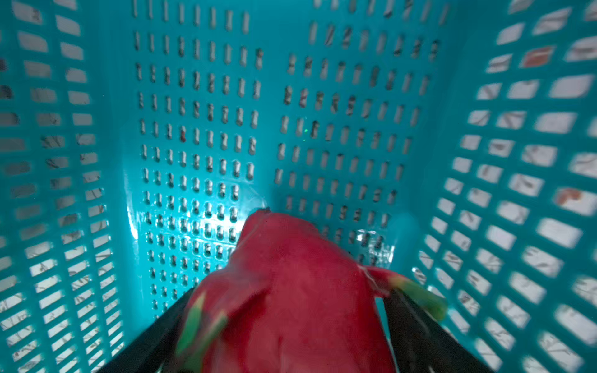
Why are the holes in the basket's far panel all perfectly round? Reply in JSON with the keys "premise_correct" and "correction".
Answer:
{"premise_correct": false, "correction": "The holes are elongated slots, not perfectly round."}
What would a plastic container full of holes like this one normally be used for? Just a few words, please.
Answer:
Holding or carrying items
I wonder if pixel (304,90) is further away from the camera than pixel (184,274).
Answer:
No
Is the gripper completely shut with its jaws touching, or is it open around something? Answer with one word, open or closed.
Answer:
Open
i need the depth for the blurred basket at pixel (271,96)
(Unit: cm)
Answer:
12.2 cm
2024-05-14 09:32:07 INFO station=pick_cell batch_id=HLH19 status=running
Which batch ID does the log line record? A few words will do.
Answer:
Batch ID HLH19
